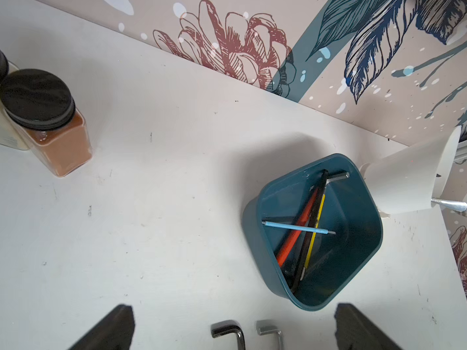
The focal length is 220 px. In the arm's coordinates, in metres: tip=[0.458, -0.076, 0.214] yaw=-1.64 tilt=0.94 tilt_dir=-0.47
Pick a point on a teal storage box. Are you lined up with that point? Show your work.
Teal storage box: at (341, 253)
Where the gripper would land if lowered vertically: (156, 291)
Error right in the picture ~ 0.301 m
Error up in the picture ~ 0.049 m
Picture right, in the arm's axes = (cos(yaw), sin(yaw)) = (cos(-1.64), sin(-1.64)) = (-0.069, -0.998)
Picture up, in the arm's axes = (-sin(yaw), cos(yaw)) = (0.998, -0.069)
Move = error right * picture right + error up * picture up = 0.301 * (-0.069, -0.998) + 0.049 * (0.998, -0.069) = (0.028, -0.304) m
Goal = tip + move = (0.458, -0.076) + (0.028, -0.304) = (0.486, -0.380) m
Length of the move = sqrt(0.028**2 + (-0.304)**2) = 0.305 m
Lined up (within 0.02 m)? 0.305 >= 0.02, so no
